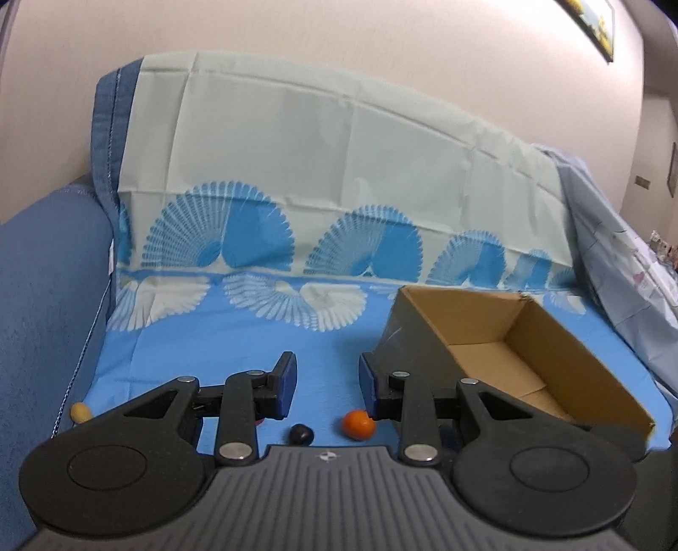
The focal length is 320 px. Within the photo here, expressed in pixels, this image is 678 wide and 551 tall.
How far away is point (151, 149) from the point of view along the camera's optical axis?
43.1 cm

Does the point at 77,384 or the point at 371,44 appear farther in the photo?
the point at 371,44

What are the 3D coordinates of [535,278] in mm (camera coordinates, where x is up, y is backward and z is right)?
(18, -894, 683)

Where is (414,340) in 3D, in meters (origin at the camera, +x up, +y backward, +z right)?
(-0.067, -0.357, 0.098)

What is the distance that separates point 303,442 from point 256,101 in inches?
20.58

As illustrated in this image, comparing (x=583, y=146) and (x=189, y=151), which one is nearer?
(x=189, y=151)

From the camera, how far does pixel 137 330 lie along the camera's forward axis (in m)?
0.399

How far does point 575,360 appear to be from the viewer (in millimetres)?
379

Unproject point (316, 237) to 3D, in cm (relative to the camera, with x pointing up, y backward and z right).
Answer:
(8.6, -58.5, -2.6)

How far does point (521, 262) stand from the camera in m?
0.832

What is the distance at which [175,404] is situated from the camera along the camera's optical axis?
0.075m

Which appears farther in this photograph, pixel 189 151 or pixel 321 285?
pixel 321 285

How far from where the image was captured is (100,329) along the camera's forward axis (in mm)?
361

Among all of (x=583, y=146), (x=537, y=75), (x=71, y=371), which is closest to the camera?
(x=71, y=371)

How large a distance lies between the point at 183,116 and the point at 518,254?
90.9 cm

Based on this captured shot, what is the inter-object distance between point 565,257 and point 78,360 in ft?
4.346

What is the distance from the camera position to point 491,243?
2.476 feet

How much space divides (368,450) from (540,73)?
4.298 ft

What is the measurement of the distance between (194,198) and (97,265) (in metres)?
0.198

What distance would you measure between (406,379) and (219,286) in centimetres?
49.3

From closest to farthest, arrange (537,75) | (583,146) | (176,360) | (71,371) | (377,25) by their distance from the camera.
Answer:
(71,371) → (176,360) → (377,25) → (537,75) → (583,146)

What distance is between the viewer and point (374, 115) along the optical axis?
0.555 m

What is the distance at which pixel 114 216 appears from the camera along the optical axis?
430 millimetres
